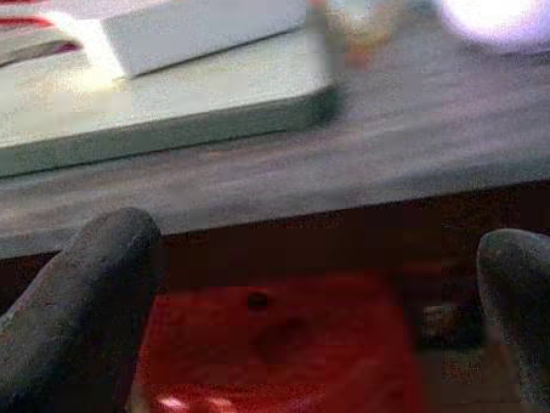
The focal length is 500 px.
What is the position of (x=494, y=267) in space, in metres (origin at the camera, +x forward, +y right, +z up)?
(0.095, 0.043, -0.012)

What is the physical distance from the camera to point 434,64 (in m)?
0.370

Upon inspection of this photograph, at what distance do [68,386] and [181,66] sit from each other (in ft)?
1.253

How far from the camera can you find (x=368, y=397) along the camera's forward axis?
1.627 feet

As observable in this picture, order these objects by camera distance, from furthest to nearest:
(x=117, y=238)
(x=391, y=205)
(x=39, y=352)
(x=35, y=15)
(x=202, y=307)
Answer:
(x=202, y=307)
(x=35, y=15)
(x=391, y=205)
(x=117, y=238)
(x=39, y=352)

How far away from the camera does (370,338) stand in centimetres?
53.6

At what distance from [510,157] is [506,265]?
0.174 m

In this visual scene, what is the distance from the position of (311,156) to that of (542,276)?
21.4cm

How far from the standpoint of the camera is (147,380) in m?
0.538

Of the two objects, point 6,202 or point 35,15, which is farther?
point 35,15

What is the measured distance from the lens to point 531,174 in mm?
239

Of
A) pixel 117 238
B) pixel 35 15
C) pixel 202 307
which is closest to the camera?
pixel 117 238

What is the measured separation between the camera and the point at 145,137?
31.4cm

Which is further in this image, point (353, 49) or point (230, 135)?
point (353, 49)

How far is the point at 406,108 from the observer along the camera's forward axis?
1.022 feet

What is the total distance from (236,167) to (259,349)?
1.037 ft

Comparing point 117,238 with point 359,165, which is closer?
point 117,238

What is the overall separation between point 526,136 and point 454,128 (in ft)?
0.127

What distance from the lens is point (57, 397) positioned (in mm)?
61

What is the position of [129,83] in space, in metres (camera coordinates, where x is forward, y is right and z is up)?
(0.400, -0.117, 0.099)

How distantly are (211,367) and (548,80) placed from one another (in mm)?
420

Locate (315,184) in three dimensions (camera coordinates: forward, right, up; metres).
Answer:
(0.267, 0.022, 0.012)

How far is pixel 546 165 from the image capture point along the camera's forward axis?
0.781ft
